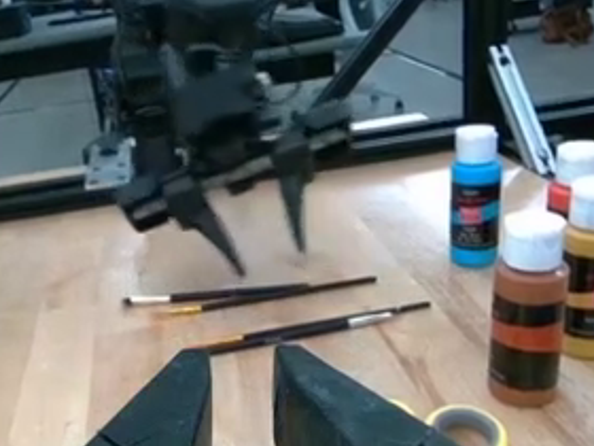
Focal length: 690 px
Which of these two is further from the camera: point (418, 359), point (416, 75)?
point (416, 75)

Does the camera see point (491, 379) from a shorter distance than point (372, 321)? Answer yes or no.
yes

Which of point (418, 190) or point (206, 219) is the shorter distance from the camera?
point (206, 219)

